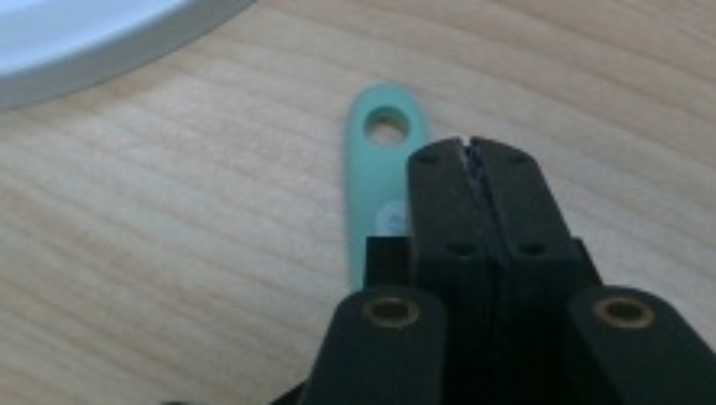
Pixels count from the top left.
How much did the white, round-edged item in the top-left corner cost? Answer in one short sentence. I can't tell its price from the photo.
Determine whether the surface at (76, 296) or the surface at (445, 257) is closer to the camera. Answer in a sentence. Of the surface at (76, 296) and the surface at (445, 257), the lower depth value goes to the surface at (445, 257).
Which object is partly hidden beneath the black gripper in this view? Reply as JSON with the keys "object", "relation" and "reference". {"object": "green handle with a hole in its end", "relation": "under", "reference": "black gripper"}
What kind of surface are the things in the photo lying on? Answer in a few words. A light wood-grain surface
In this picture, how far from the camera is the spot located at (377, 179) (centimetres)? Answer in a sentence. The estimated depth of the spot located at (377, 179) from the camera is 12.6 cm.
